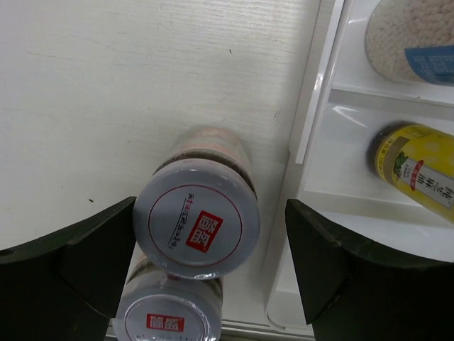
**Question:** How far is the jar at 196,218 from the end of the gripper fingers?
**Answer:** 21 mm

